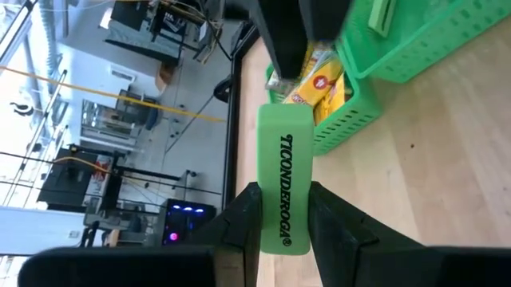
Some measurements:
(1) Check whether the width of the eraser located at (284, 119) is under 9.2 mm.
A: Yes
B: No
Solution: B
(2) What is the real-world size of the eraser located at (284, 119) at its longest?
A: 116 mm
B: 83 mm
C: 163 mm
D: 59 mm
Solution: D
(3) which of the eraser located at (284, 119) and the green bin located at (435, 25) does the camera see from farther away
A: the green bin
B: the eraser
Solution: A
